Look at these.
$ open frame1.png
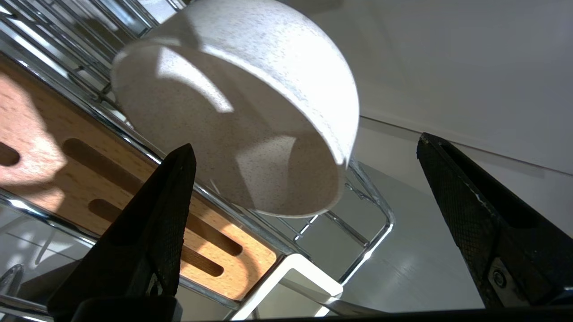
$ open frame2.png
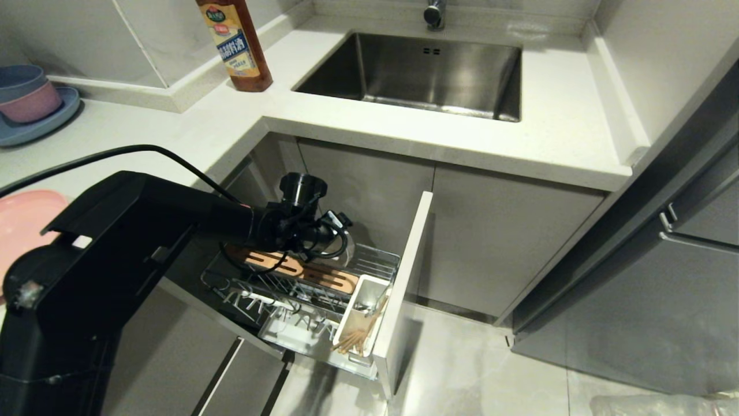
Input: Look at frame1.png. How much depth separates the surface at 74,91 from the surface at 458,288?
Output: approx. 0.088 meters
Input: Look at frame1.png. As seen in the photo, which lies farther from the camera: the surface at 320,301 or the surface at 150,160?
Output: the surface at 320,301
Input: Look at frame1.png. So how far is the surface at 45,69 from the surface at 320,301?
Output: approx. 0.218 meters
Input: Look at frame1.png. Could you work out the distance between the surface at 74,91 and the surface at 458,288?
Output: approx. 0.259 meters
